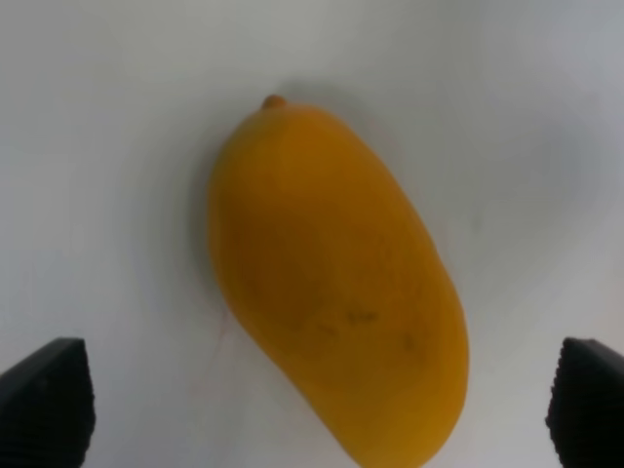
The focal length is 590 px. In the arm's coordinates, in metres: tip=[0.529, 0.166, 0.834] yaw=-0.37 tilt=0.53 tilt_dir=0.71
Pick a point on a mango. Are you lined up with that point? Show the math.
Mango: pixel (331, 284)
Where the gripper would land: (264, 348)
Gap right in the picture ≈ 0.015 m
Gap up in the picture ≈ 0.019 m
Picture right, in the arm's axes = (cos(yaw), sin(yaw)) = (cos(-0.37), sin(-0.37)) = (0.932, -0.362)
Picture up, in the arm's axes = (-sin(yaw), cos(yaw)) = (0.362, 0.932)
Move = gap right * picture right + gap up * picture up = 0.015 * (0.932, -0.362) + 0.019 * (0.362, 0.932) = (0.021, 0.012) m
New position = tip + move = (0.529, 0.166) + (0.021, 0.012) = (0.550, 0.178) m
Distance to move = sqrt(0.021^2 + 0.012^2) = 0.024 m
Lined up (within 0.02 m)? 0.024 >= 0.02, so no
